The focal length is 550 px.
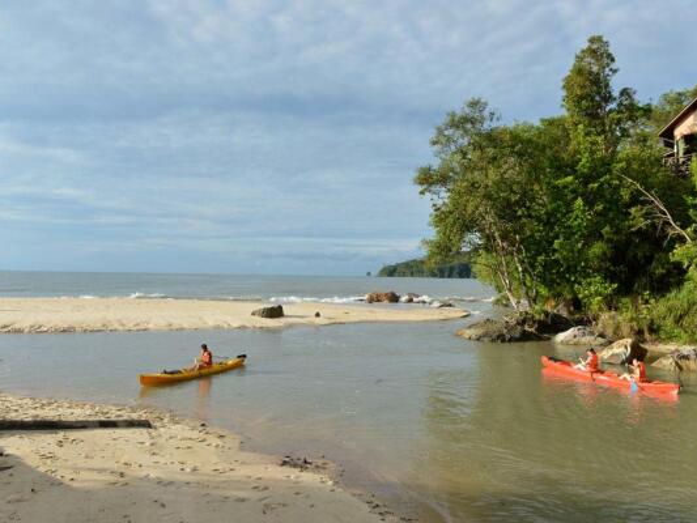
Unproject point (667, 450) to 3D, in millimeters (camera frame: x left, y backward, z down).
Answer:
(-7112, -12269, 4213)

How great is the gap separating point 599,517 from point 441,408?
7.46 metres

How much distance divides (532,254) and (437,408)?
23.4 m

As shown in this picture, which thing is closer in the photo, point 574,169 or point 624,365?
point 624,365

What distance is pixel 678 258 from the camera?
2843cm

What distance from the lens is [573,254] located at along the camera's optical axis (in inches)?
1342

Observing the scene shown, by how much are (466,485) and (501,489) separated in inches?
23.7

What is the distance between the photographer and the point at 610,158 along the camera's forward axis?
3469 centimetres

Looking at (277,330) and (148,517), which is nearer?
(148,517)

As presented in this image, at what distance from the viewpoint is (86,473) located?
841 cm

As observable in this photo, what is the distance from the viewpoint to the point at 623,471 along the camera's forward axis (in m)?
10.9

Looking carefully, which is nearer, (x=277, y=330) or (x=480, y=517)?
(x=480, y=517)

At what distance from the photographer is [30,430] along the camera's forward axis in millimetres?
10845

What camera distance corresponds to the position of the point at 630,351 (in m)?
24.5

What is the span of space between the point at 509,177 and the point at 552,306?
469 inches

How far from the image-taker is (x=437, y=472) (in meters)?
10.4

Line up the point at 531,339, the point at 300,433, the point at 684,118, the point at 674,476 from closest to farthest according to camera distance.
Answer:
the point at 674,476
the point at 300,433
the point at 531,339
the point at 684,118

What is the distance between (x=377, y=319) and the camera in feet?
151

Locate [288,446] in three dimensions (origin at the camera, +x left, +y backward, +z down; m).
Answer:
(1.30, -11.84, 4.00)

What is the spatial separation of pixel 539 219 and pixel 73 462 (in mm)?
32410

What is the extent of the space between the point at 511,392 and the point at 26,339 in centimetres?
2462

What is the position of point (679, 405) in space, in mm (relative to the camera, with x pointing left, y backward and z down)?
(-10028, -16684, 4380)

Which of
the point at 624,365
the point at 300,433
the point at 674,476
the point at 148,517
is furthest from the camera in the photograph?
the point at 624,365
